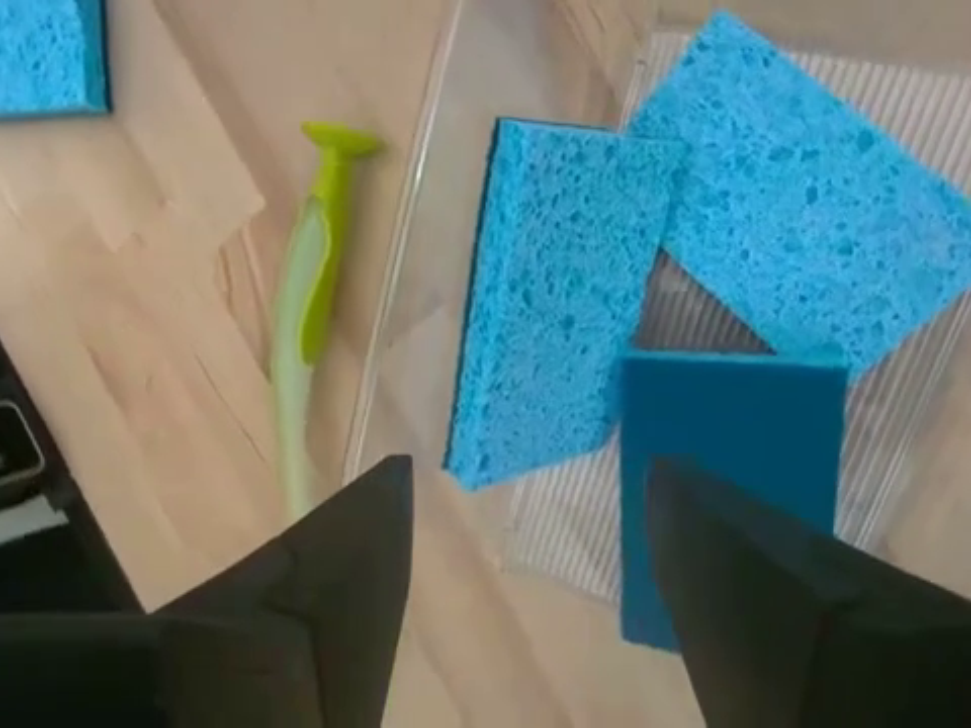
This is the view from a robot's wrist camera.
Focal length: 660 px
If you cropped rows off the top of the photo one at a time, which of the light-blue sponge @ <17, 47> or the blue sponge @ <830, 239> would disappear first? the light-blue sponge
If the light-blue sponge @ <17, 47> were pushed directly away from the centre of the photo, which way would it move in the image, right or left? left
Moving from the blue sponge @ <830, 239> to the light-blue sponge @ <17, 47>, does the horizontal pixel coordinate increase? no
